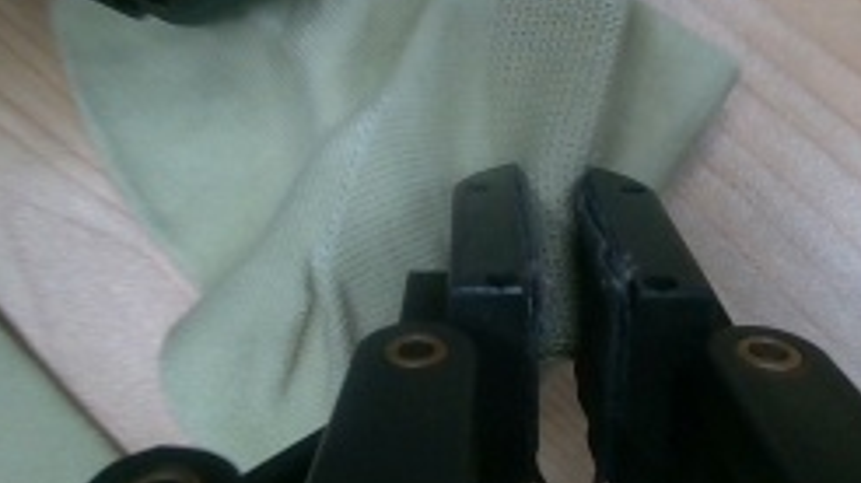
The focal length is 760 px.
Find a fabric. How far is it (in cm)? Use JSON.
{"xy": [295, 120], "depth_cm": 10.2}
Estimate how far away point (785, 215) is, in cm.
12.1
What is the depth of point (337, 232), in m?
0.088
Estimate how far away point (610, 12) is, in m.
0.090
